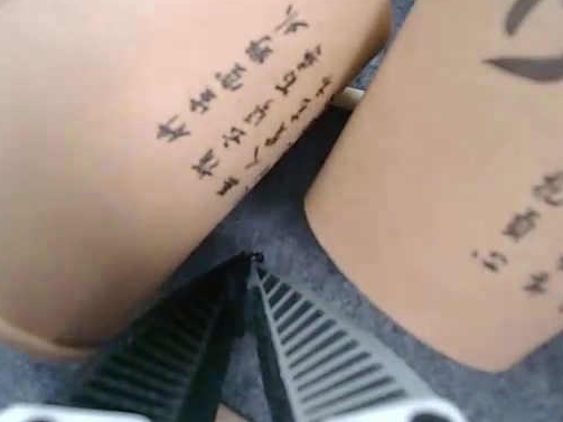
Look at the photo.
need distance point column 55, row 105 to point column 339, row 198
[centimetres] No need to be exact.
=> It's about 5 cm.
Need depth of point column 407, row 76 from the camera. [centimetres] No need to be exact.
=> The depth is 8 cm.
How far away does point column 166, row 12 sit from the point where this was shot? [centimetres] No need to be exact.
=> I'd estimate 8 cm.
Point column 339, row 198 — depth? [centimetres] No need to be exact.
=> 10 cm, roughly.
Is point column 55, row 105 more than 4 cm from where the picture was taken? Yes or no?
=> yes
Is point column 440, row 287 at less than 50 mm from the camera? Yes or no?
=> no
